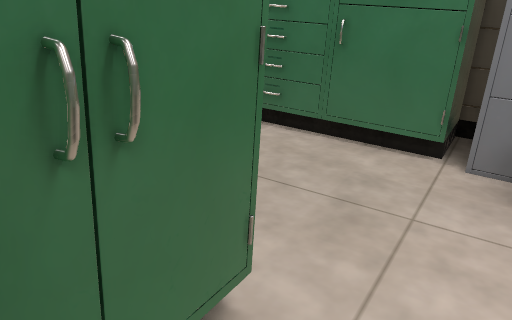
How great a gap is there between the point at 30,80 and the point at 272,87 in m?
1.969

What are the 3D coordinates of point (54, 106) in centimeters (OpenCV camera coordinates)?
(-20.1, -5.3, 42.6)

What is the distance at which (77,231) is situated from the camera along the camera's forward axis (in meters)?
0.486

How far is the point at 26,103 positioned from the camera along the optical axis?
0.400m

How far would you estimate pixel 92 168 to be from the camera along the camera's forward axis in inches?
19.16

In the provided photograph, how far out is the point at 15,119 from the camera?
1.294 feet

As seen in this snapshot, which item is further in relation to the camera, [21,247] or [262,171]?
[262,171]

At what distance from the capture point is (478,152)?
182.8cm

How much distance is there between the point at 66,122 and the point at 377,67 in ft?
5.849

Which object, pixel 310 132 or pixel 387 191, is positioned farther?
pixel 310 132

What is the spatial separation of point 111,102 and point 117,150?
0.059 metres

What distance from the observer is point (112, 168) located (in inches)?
20.09

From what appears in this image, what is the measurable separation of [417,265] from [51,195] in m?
1.002

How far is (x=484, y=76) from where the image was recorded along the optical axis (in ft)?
7.499

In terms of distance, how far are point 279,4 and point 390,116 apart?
2.604 feet

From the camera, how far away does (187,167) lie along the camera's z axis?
0.638 m

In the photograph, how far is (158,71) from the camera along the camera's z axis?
54.0 centimetres

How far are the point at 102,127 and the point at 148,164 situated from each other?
96 mm

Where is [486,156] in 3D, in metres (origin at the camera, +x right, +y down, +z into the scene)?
(0.980, -0.015, 1.816)

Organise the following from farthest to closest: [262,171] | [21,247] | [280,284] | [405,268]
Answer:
[262,171] → [405,268] → [280,284] → [21,247]

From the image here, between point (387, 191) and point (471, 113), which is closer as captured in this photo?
point (387, 191)

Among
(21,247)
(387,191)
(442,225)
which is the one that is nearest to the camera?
(21,247)

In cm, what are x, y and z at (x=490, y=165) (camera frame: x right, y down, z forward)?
(99.8, 2.3, 181.8)
